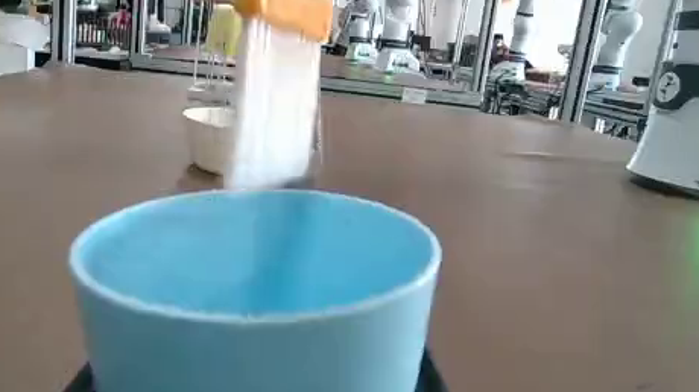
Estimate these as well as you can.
- estimated depth of the brush (inches): 5.9
- estimated depth of the blue cup (inches): 3.6
- sideways and up-down gripper shift to the brush (inches): 0.2 right / 3.7 up
- Up/down to aim the gripper at the blue cup (camera frame): up
